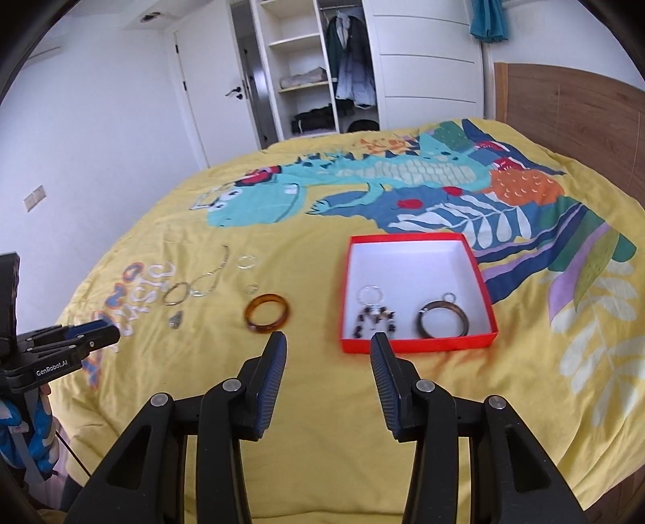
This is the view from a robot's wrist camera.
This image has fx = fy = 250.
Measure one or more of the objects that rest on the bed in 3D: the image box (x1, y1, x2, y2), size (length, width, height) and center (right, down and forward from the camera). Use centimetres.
red and white box: [340, 233, 498, 353], [21.8, 21.6, 2.7], [13.8, 3.5, 35.1] cm

